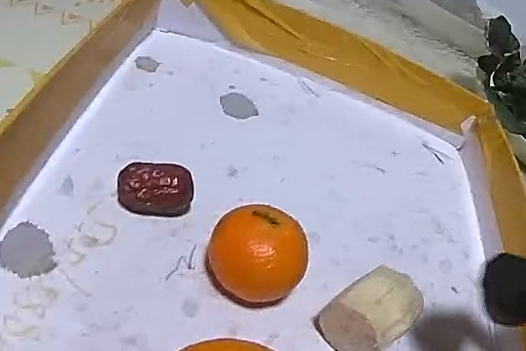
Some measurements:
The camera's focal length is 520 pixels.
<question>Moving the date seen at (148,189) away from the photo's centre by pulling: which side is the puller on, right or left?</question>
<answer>left</answer>
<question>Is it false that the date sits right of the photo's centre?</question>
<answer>yes</answer>
